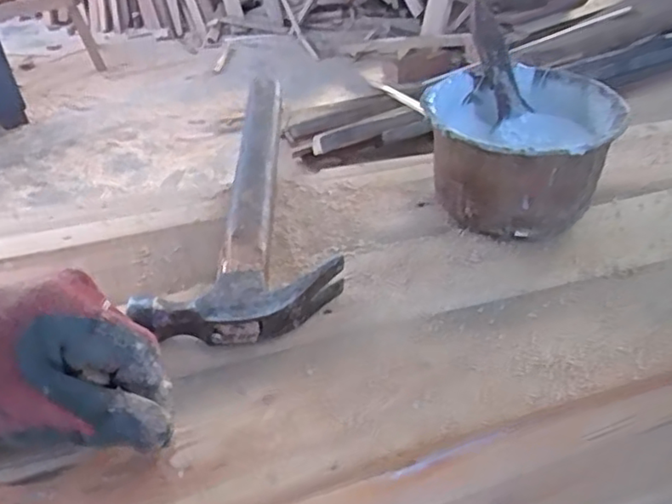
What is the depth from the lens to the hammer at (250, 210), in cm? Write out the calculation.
Opposite edges: (279, 82), (141, 325)
Physical span parallel to the image plane ~ 21.5 cm
Span in the image = sqrt((279 - 141)**2 + (325 - 82)**2) = 279 px
Focal length ~ 650 px
Distance from the camera = focal length * physical span / span in the image = 650 * 21.5 / 279 = 50.1 cm
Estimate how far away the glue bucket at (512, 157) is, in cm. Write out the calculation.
Opposite edges: (421, 105), (628, 105)
Physical span parallel to the image plane ~ 15.6 cm
Span in the image = 628 - 421 = 207 px
Distance from the camera = focal length * physical span / span in the image = 650 * 15.6 / 207 = 49.0 cm
